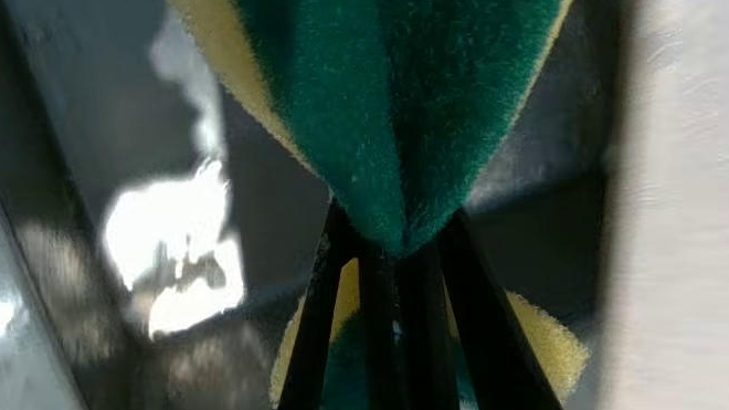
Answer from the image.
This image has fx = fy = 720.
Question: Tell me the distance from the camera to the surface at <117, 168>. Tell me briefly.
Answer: Around 465 millimeters.

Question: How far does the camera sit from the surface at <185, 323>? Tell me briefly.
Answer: Maybe 471 millimeters.

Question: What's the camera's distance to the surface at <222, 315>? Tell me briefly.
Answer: Close to 479 millimeters.

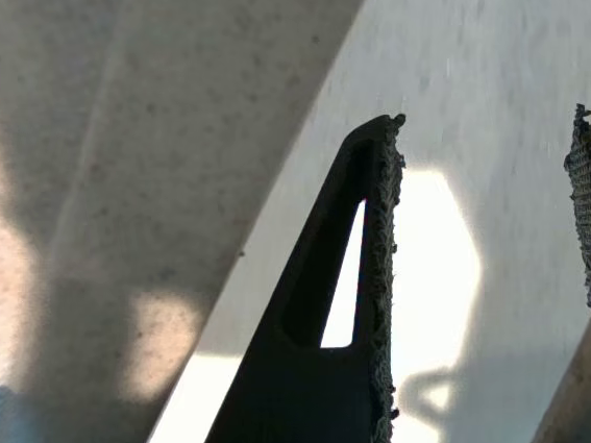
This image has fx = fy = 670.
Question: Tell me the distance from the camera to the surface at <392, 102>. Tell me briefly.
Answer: Around 195 millimeters.

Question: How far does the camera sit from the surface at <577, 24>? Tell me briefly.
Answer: Maybe 188 millimeters.

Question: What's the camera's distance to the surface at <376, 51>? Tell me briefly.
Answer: Close to 186 millimeters.

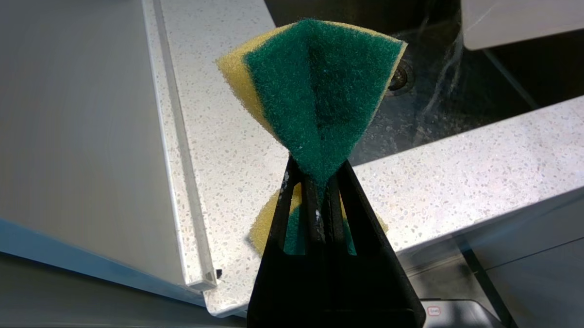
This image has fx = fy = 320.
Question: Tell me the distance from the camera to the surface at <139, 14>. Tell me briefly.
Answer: Around 400 millimeters.

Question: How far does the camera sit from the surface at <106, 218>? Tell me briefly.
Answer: Maybe 163 millimeters.

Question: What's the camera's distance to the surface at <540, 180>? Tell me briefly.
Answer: Close to 329 millimeters.

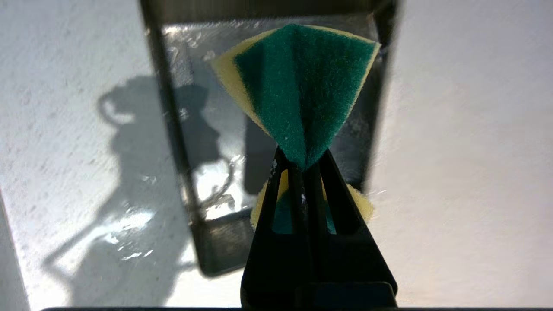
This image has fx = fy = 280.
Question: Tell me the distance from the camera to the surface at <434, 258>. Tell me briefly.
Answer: Around 419 millimeters.

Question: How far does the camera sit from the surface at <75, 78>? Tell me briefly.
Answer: Maybe 296 millimeters.

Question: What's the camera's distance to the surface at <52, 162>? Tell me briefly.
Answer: Close to 284 millimeters.

